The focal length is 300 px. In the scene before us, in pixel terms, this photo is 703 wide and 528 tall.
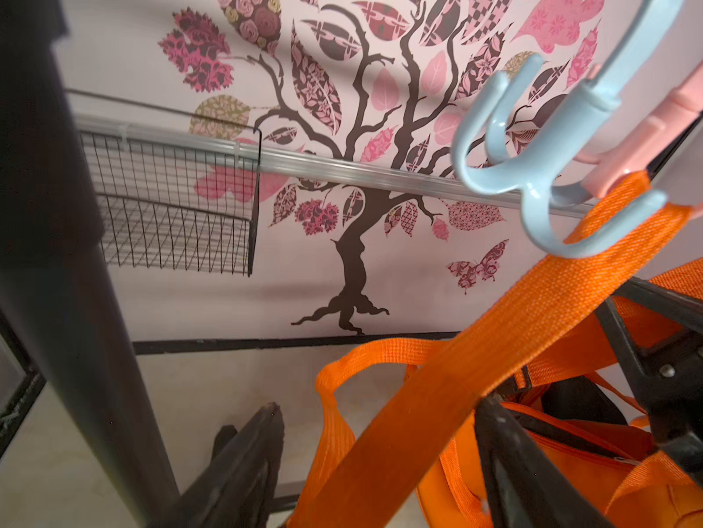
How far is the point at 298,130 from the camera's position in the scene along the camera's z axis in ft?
1.521

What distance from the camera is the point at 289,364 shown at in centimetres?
67.9

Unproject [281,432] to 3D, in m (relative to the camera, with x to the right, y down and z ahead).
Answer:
(-0.024, 0.055, 0.108)

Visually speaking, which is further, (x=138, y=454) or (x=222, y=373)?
(x=222, y=373)

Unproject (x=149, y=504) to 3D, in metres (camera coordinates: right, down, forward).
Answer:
(-0.100, 0.112, 0.161)

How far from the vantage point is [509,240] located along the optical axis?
740 millimetres

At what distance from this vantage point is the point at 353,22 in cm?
38.3

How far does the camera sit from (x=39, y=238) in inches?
2.82

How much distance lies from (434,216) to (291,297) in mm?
363

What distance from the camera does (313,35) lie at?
38.7cm

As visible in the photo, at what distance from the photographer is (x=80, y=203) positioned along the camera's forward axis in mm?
76

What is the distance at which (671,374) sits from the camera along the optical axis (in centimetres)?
15.8

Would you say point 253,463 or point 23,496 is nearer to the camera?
point 253,463

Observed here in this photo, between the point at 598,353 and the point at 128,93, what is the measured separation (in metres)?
0.571

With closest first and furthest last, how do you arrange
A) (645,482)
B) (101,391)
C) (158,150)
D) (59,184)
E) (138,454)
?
(59,184) < (101,391) < (138,454) < (645,482) < (158,150)

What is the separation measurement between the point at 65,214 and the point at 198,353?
0.660 metres

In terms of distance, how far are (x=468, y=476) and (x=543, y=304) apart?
28.8 centimetres

